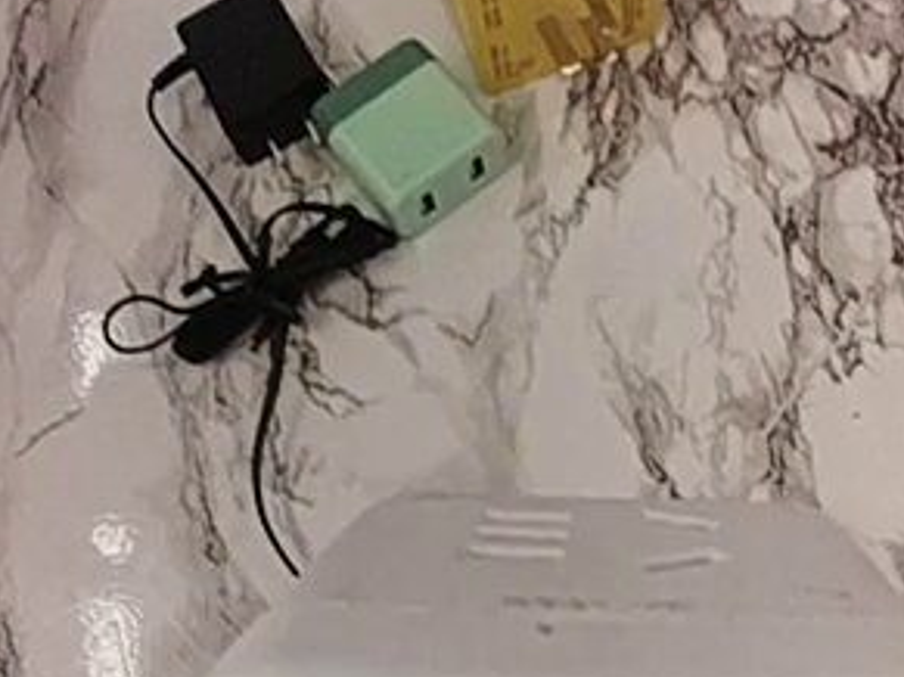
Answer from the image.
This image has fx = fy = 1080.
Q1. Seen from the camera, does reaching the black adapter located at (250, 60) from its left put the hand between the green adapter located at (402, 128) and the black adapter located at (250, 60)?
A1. no

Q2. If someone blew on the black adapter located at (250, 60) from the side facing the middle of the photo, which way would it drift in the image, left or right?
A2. left

